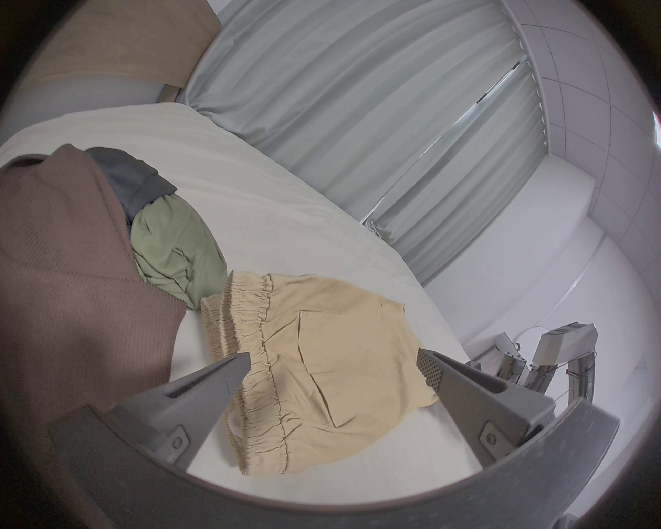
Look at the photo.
- Which object, the point at (425,321) or the point at (205,332), has more distance to the camera? Reply in plain English.
- Of the point at (425,321) and the point at (205,332), the camera is farther from the point at (425,321).
- Which is farther out, the point at (228,130) or the point at (390,415)? Reply in plain English.
- Of the point at (228,130) and the point at (390,415), the more distant from the viewpoint is the point at (228,130).
- Say the depth of the point at (476,205). Reply in plain English.
- Relative to the camera, the point at (476,205) sits at a depth of 1.430m.
- What's the depth to the point at (268,136)? Reply in plain English.
- The distance from the camera to the point at (268,136) comes out to 0.831m.
- depth from camera for the point at (205,337)
Reply in plain English.
- Looking through the camera, the point at (205,337) is about 0.139m away.
- Distance between the point at (476,205) and the point at (390,415) please
Reply in plain English.
- The point at (476,205) and the point at (390,415) are 2.032m apart.
- Give an estimate of the distance between the point at (268,136) and the point at (228,130). Reply in plain English.
- The straight-line distance between the point at (268,136) and the point at (228,130) is 0.225m.
